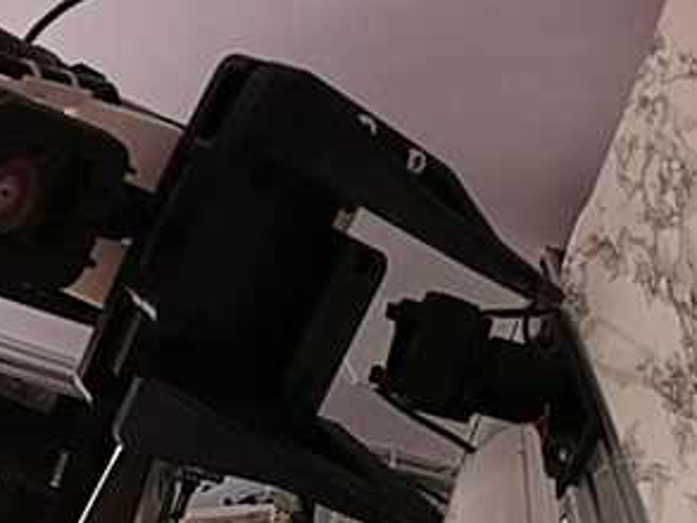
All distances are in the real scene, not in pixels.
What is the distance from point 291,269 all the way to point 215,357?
32mm

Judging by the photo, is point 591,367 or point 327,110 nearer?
point 327,110

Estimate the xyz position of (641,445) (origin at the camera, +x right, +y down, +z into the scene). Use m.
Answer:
(0.171, 0.108, 0.451)

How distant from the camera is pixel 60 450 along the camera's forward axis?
1029 mm

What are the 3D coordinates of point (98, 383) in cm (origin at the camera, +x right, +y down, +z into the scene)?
(-6.6, 3.1, 20.9)

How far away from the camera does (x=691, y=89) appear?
1.741ft

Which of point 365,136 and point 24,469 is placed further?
point 24,469

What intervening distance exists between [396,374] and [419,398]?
2.5cm

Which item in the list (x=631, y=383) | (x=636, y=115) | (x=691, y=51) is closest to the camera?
(x=631, y=383)

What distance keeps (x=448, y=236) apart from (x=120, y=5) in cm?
67.3

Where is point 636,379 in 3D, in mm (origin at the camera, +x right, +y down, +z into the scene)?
(180, 74, 488)

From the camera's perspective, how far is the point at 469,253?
170 millimetres

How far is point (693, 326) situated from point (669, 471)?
8.4 cm

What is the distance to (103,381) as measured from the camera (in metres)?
0.209

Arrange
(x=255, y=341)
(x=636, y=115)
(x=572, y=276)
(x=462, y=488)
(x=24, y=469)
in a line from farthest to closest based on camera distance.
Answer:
(x=24, y=469) > (x=572, y=276) > (x=636, y=115) > (x=255, y=341) > (x=462, y=488)

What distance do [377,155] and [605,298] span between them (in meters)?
0.459

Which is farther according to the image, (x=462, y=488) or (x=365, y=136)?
(x=365, y=136)

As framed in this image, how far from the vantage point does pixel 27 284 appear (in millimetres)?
166

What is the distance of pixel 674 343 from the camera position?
450mm

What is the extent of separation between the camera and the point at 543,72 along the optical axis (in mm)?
733

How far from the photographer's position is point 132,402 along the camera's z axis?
0.626 ft

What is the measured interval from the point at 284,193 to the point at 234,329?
0.039 metres

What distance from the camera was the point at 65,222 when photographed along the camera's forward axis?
0.168 meters
